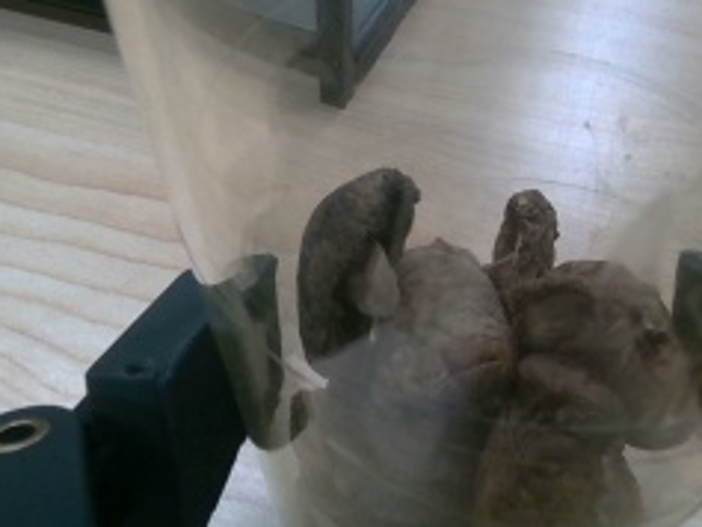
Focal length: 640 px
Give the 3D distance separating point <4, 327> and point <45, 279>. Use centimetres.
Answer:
That's roughly 1.5 centimetres.
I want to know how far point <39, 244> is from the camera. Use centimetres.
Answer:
Roughly 17.3 centimetres from the viewpoint.
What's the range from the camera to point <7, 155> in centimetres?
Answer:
That's 19.7 centimetres.
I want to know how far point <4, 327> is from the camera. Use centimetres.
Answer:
Looks like 15.6 centimetres.
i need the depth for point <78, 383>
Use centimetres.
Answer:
Close to 14.5 centimetres.
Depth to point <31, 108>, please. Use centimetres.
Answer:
Around 21.2 centimetres.
